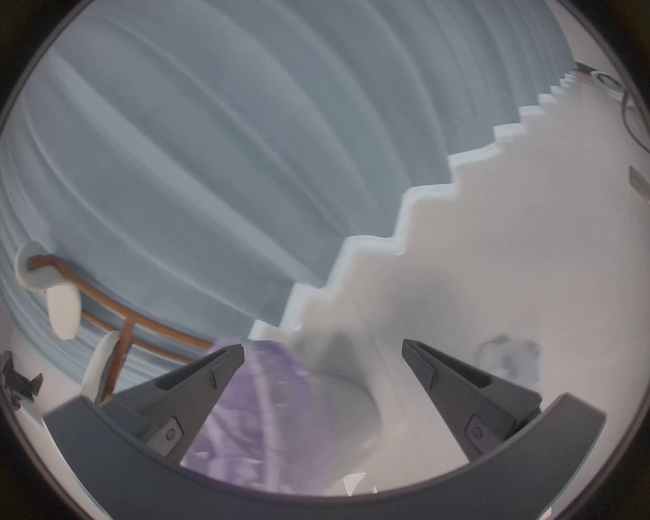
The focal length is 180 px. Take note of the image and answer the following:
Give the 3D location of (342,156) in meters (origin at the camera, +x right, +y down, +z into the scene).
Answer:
(0.030, -0.170, 0.260)

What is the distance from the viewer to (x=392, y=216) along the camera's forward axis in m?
0.391

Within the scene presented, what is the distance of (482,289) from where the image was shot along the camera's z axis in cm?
23.6

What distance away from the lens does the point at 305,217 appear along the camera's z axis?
0.376 meters

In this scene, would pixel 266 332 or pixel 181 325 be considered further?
pixel 266 332

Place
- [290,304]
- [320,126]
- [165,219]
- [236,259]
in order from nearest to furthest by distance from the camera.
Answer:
[320,126], [165,219], [236,259], [290,304]

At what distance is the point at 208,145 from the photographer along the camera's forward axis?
226mm

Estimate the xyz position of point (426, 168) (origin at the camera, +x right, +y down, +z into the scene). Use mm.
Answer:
(242, -219, 348)

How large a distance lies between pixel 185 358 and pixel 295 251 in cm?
71.4

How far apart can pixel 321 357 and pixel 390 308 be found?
18.9cm

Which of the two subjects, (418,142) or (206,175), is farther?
(418,142)

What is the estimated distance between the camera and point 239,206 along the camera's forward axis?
27.3cm

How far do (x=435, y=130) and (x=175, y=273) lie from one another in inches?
23.55

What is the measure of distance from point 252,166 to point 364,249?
0.345 m

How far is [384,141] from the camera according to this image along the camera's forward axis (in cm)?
32.6

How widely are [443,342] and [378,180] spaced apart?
0.329 meters

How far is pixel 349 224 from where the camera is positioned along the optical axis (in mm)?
441

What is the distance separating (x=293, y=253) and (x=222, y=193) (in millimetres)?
178

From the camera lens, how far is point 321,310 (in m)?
0.449

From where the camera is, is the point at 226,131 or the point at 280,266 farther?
the point at 280,266

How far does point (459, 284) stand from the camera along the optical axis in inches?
10.68

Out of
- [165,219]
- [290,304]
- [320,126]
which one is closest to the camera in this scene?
[320,126]

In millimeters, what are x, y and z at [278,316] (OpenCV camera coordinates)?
(-125, 154, 458)
